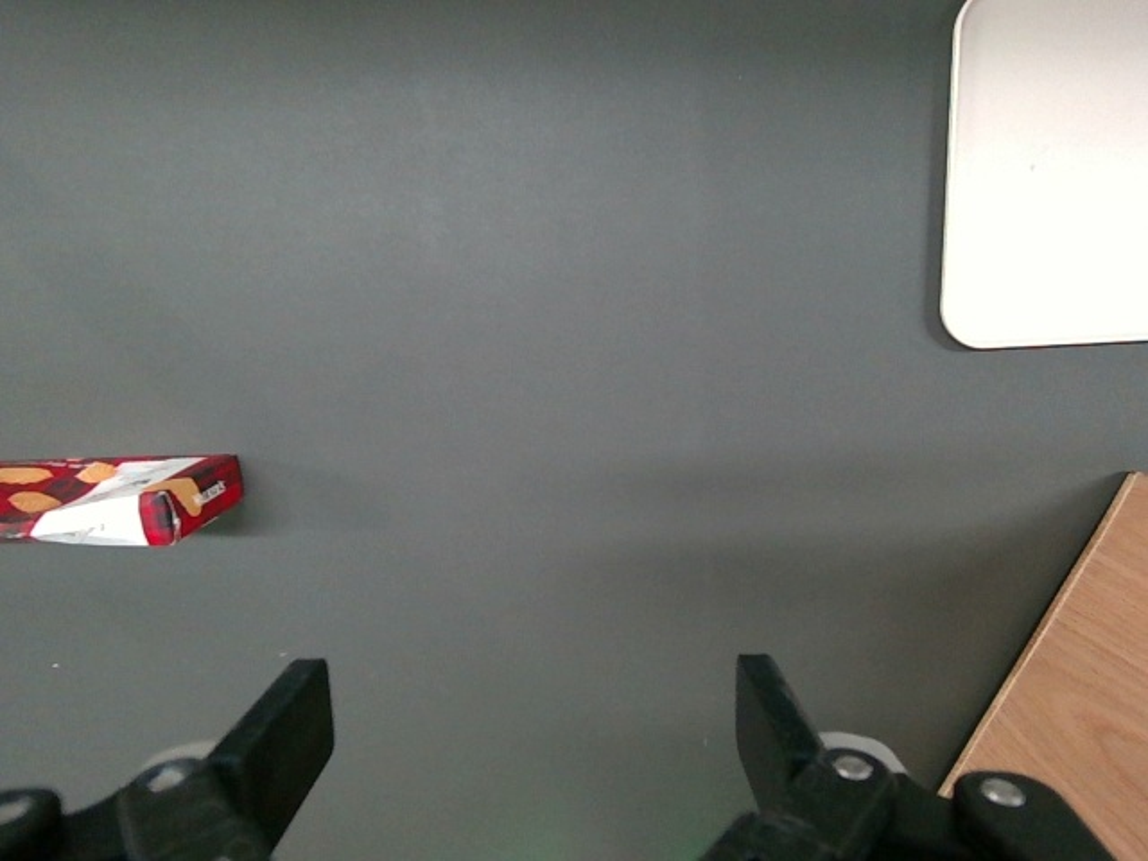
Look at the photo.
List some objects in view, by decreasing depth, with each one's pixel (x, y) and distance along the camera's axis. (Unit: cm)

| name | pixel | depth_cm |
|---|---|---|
| white tray | [1046, 203] | 52.9 |
| brown wooden board | [1071, 714] | 52.8 |
| red snack box | [104, 501] | 49.6 |

